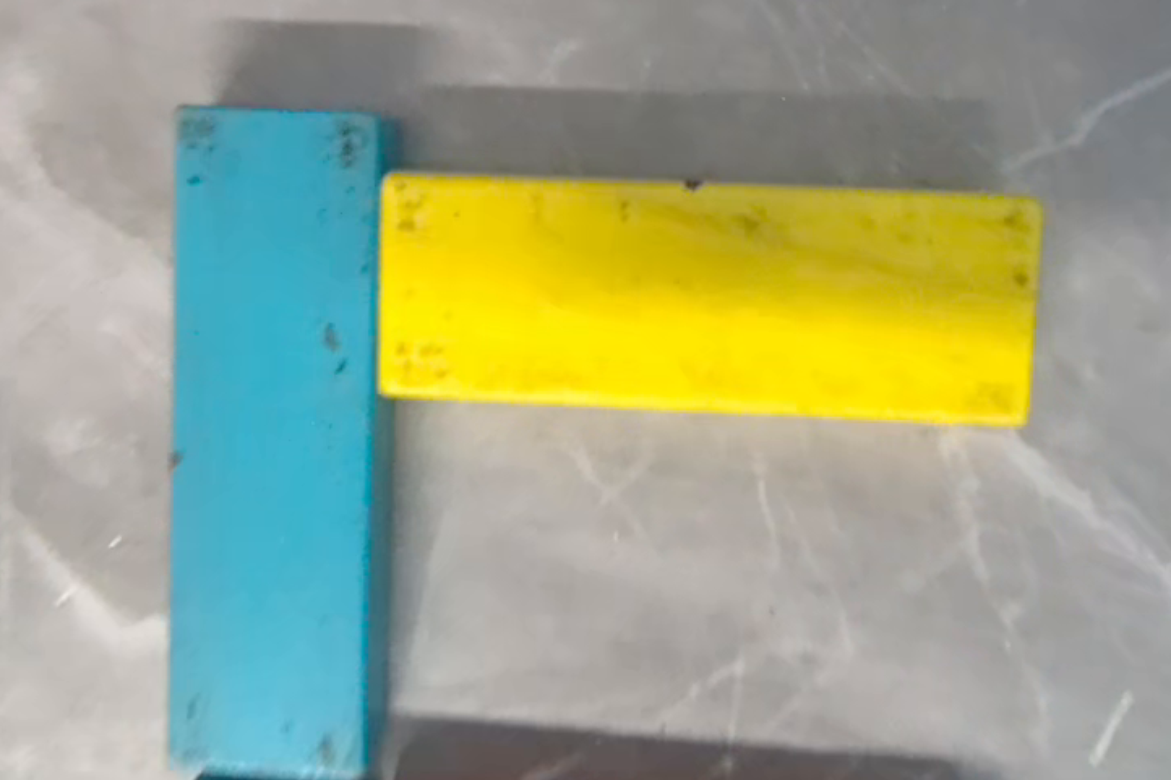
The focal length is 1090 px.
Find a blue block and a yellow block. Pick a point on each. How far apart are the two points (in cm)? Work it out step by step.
Blue block: pixel (281, 462), depth ~ 15.6 cm
Yellow block: pixel (561, 294), depth ~ 15.1 cm
Offset in the image plane ~ 4.6 cm
Depth offset = 15.6 - 15.1 = 0.5 cm
Total distance = sqrt(offset in the image plane**2 + depth offset**2) = sqrt(4.6**2 + 0.5**2) = 4.6 cm
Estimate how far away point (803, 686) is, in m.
0.168
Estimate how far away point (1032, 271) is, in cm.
14.7
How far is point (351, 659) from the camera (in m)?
0.157
